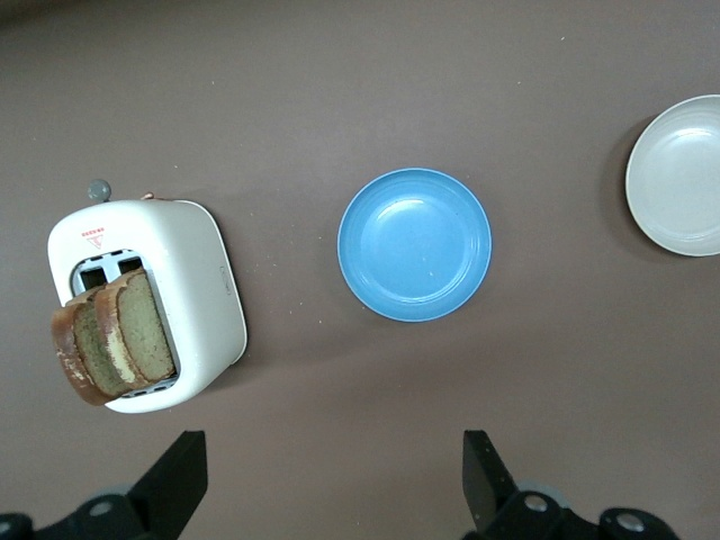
Question: Does dragging the toaster leftward take it away from the middle of the image? Answer in JSON.
Answer: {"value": "yes"}

Question: Pulling the toaster to centre it in the picture: is the trailing edge its right or left side? Answer in JSON.
Answer: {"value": "left"}

